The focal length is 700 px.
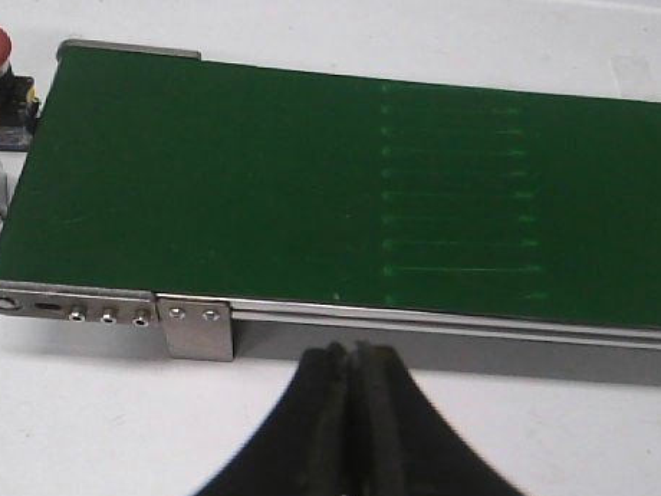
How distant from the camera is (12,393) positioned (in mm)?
367

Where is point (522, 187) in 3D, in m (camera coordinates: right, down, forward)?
(0.103, -0.032, 0.375)

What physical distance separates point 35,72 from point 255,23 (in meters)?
0.155

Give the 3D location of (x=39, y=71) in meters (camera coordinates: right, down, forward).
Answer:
(-0.194, -0.118, 0.477)

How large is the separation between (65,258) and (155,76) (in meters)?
0.120

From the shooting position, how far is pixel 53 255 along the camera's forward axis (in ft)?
1.083

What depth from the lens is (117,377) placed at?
376 millimetres

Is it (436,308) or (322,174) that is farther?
(322,174)

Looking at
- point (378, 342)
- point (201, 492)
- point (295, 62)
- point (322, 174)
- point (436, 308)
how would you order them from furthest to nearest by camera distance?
point (295, 62) > point (378, 342) > point (322, 174) > point (436, 308) > point (201, 492)

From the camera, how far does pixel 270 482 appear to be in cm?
7.8

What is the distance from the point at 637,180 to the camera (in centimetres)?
38.3

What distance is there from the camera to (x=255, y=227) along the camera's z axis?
1.141 feet

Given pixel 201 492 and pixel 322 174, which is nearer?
pixel 201 492

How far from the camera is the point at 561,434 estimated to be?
1.247 ft

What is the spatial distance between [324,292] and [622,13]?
39.1cm

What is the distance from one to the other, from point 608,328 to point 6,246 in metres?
0.285

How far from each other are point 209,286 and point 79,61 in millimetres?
159

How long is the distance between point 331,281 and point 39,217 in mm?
142

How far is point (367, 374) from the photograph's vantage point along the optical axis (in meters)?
0.108

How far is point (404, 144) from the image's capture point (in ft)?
1.258

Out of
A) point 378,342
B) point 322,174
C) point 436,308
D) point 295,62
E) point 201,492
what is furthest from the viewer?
point 295,62

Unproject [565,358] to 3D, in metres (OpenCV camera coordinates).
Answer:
(0.134, 0.063, 0.403)
